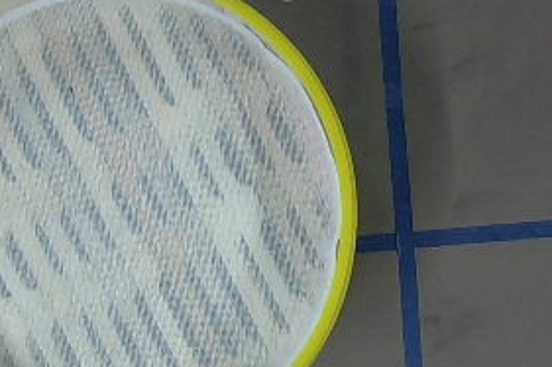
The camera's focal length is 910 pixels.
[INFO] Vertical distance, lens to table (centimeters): 52.0
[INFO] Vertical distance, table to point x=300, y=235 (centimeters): 8.8
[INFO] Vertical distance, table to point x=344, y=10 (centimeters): 0.0
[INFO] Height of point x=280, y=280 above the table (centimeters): 8.7
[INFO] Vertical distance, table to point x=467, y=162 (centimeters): 0.0
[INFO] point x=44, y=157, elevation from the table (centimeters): 8.6
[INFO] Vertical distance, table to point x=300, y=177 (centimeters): 8.9
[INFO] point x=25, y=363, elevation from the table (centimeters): 8.7
